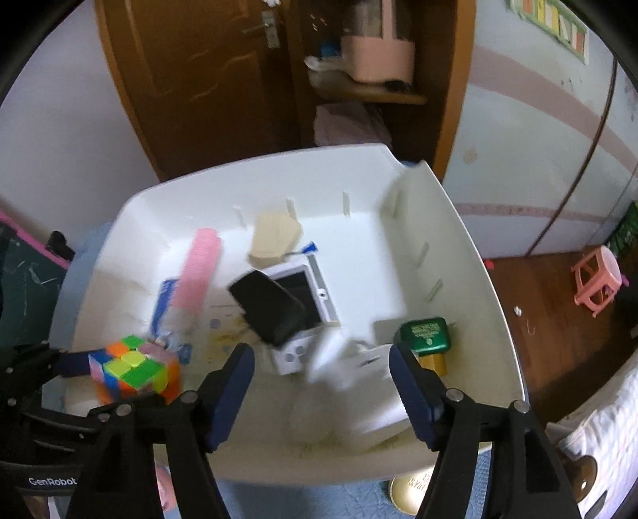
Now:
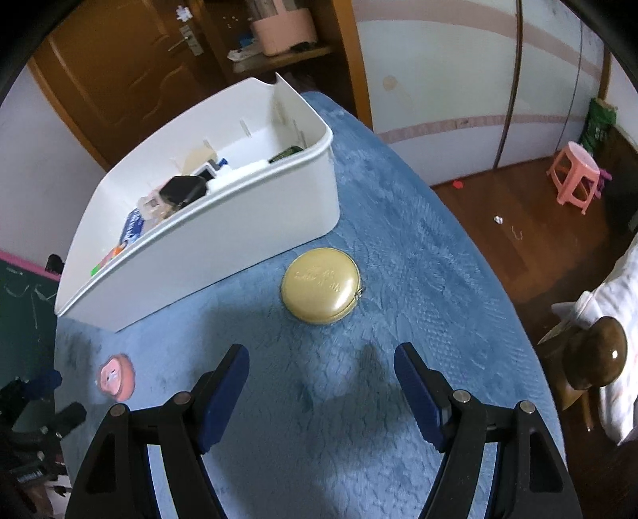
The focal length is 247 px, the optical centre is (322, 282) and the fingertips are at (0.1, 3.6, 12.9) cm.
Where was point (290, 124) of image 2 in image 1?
[406, 225]
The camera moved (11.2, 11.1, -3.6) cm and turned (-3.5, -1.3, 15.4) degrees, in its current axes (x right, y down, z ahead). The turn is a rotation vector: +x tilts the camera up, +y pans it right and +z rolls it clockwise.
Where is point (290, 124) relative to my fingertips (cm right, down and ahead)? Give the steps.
In image 1: (406, 225)
Lens distortion: too large to triangulate
Depth by eye ≈ 25.5 cm
Right of the camera ≈ -3.9 cm
Down from the camera ≈ -19.2 cm
Offset = (right, down, depth) - fingertips = (-3.9, -19.2, 25.5) - (0.1, 3.6, 12.9) = (-4.0, -22.8, 12.6) cm
Would closing now pinch that exact spot? no
